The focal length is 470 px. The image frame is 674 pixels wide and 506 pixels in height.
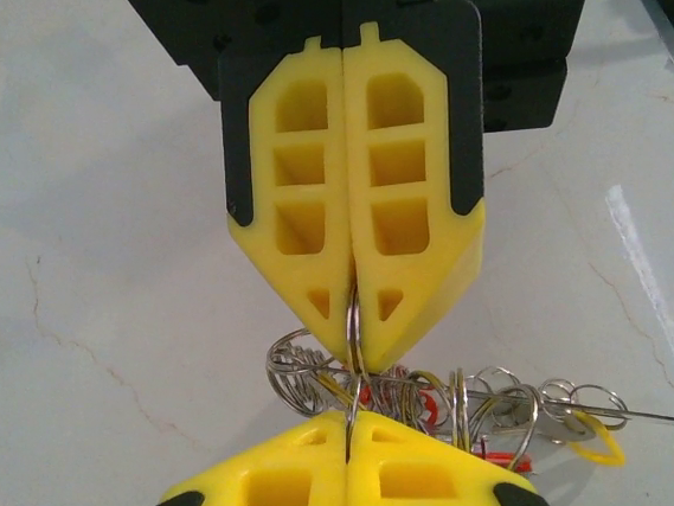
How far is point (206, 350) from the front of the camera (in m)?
0.301

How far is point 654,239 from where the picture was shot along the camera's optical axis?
9.88 inches

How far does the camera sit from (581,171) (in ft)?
0.909

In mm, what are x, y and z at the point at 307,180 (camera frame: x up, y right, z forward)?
(15, -6, 100)

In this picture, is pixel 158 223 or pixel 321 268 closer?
pixel 321 268

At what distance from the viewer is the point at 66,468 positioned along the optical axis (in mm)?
297

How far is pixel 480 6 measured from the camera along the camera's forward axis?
10.9 cm

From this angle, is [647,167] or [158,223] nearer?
[647,167]

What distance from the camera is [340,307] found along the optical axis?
0.091 meters

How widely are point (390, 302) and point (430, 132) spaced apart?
3.3 centimetres

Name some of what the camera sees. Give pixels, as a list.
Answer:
- keyring [352,378]

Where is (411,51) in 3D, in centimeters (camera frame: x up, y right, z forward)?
(3.8, 1.4, 8.8)

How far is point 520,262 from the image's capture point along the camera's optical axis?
26.6cm

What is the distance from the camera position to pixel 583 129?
0.287 metres

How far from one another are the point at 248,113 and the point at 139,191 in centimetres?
30.9

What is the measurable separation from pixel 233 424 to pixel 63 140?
0.312 meters

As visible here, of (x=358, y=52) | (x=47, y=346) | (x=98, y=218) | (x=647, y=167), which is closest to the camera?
(x=358, y=52)

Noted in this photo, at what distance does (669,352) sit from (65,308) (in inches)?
15.32
